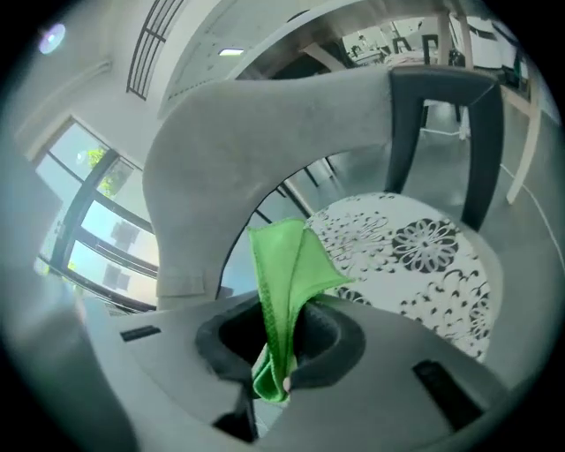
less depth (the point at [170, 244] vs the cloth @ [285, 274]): the cloth @ [285, 274]
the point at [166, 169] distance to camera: 20 cm
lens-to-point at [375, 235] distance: 19 cm
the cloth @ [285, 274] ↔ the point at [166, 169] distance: 30 cm
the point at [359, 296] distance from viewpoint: 16 cm
